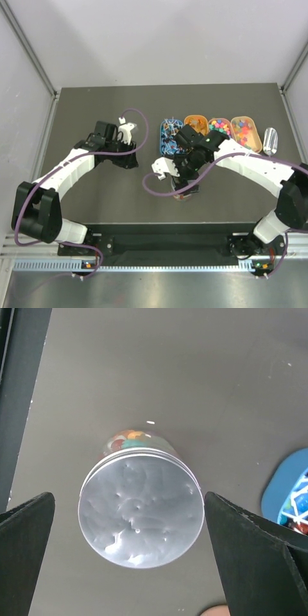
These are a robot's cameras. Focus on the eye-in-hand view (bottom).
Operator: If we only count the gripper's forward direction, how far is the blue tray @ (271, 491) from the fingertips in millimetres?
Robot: Approx. 63 mm.
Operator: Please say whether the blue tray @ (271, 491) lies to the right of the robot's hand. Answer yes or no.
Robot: Yes.
